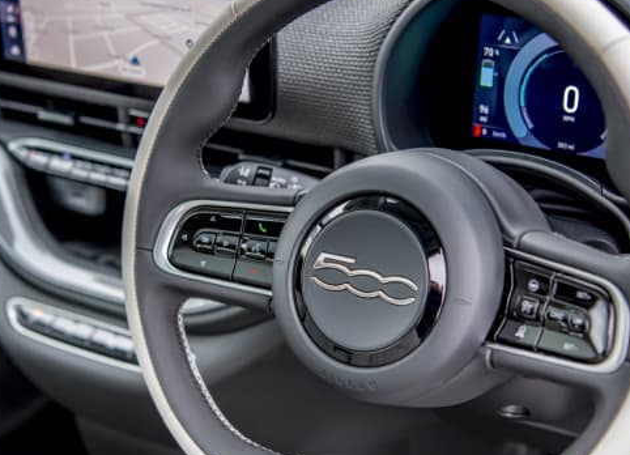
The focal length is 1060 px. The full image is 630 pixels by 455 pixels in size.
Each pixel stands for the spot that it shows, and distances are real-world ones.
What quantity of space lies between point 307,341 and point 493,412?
291 mm

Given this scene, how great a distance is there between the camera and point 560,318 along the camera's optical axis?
755 mm

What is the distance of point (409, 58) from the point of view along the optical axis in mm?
1060

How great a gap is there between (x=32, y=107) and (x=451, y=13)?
0.61 m

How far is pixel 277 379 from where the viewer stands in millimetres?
1180

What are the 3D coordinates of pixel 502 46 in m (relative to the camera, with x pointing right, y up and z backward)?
(0.18, 0.17, -1.01)

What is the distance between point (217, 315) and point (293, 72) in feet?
0.90

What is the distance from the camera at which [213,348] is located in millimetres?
1192

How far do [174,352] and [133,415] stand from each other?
40cm

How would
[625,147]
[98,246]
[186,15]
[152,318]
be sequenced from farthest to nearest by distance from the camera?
1. [98,246]
2. [186,15]
3. [152,318]
4. [625,147]

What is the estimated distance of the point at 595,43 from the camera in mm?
686

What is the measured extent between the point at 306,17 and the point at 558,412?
0.47 metres

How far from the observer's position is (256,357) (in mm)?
1158

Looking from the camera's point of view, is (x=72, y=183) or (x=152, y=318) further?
(x=72, y=183)

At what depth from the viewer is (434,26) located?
1040 mm

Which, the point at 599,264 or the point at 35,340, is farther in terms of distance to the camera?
the point at 35,340

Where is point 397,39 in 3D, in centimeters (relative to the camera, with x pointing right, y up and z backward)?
(8, 18, -102)

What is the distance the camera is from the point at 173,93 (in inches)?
35.7

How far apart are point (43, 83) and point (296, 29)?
1.28 ft

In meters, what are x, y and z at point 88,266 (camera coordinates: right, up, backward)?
(-0.28, -0.05, -1.31)

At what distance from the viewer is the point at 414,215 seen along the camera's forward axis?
0.81 metres

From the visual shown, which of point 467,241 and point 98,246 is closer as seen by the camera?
point 467,241

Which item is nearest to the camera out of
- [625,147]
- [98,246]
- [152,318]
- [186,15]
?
[625,147]
